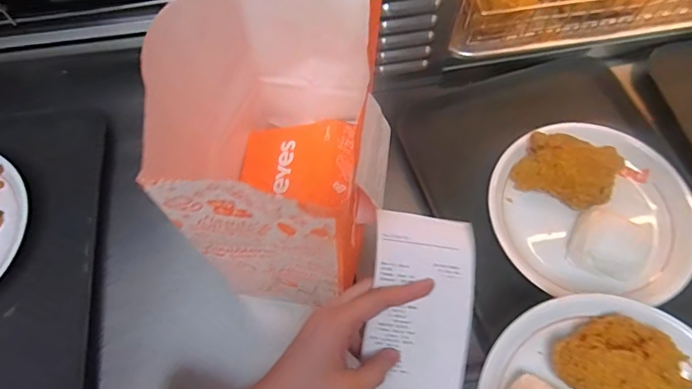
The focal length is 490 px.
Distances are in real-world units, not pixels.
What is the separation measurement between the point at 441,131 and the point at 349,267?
0.274m

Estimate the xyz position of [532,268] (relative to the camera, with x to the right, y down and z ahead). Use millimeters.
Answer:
(202, 79, 530)

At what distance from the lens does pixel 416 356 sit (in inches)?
14.60

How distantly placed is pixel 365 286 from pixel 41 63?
0.624 meters

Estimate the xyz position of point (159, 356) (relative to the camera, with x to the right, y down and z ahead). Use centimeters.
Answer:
(-21.0, 18.2, 55.4)

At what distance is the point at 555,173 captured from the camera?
54.2 centimetres

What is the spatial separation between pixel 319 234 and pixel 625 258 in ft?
1.191

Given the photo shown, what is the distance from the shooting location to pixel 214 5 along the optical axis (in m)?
0.363

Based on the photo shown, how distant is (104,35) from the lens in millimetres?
684

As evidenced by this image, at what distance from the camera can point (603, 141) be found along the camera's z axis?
0.566m

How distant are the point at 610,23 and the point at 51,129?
2.423 feet

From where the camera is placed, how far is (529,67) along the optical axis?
2.107 feet

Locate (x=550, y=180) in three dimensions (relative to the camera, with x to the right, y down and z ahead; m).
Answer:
(0.229, -0.017, 0.545)

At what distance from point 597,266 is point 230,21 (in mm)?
436

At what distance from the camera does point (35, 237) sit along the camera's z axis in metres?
0.548

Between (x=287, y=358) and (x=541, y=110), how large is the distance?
477 mm

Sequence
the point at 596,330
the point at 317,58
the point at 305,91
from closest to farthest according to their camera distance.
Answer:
the point at 596,330 → the point at 317,58 → the point at 305,91

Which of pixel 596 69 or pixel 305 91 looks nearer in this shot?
pixel 305 91

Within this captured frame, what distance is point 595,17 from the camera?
61.1cm

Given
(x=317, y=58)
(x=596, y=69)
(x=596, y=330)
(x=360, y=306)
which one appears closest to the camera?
(x=360, y=306)

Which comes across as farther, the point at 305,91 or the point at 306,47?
the point at 305,91

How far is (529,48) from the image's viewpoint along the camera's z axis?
0.638 metres

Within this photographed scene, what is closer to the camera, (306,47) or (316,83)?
(306,47)
